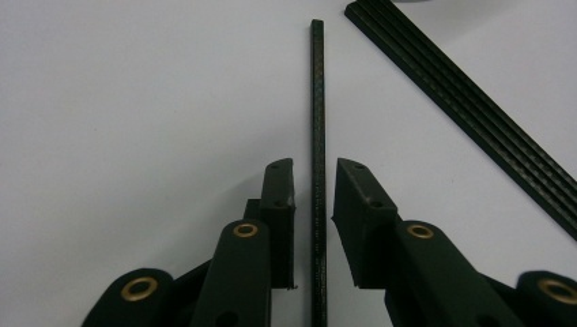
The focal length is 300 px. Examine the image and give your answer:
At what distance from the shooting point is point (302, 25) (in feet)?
0.506

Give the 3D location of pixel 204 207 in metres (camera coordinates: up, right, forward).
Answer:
(-0.017, -0.032, 0.114)

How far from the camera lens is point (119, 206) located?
0.111 meters

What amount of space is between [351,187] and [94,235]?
9.3 centimetres

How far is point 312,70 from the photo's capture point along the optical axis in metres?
0.144

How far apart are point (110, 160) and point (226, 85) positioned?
0.058 metres

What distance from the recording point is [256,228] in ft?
0.229

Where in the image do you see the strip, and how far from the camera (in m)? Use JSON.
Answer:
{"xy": [470, 116], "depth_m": 0.140}

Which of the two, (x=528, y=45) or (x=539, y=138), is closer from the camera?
(x=539, y=138)

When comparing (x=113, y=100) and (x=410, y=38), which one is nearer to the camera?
(x=113, y=100)

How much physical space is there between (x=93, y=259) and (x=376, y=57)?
0.499 feet

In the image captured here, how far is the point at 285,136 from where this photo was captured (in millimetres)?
129

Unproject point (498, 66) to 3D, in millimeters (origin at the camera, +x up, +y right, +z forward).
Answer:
(54, 115, 161)

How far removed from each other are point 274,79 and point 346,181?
7.3 cm

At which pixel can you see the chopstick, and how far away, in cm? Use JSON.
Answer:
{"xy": [316, 169], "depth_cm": 12.3}

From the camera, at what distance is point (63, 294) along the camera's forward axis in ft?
0.325

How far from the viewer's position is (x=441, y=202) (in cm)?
12.7

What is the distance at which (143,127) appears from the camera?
0.405 ft

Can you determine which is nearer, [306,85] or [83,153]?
[83,153]
